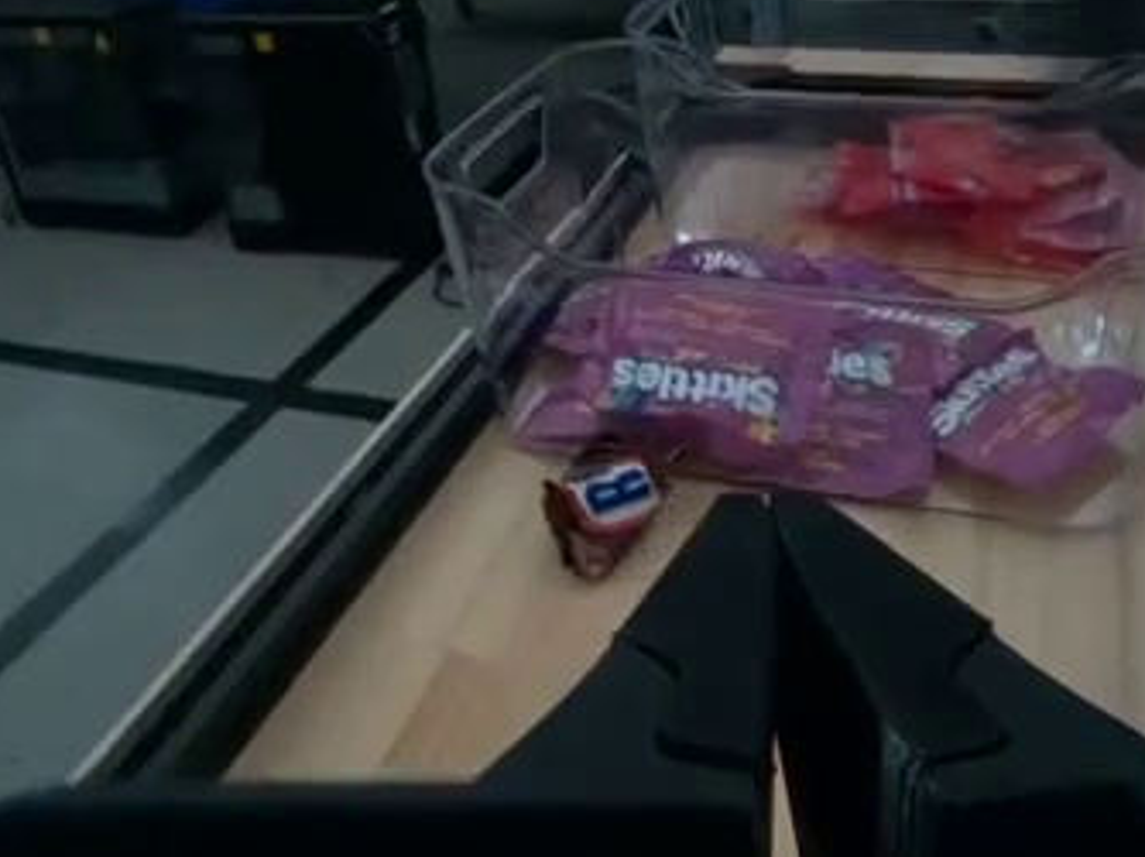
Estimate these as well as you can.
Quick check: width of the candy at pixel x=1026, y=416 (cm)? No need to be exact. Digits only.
5
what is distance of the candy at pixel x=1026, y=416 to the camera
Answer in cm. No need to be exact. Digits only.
38
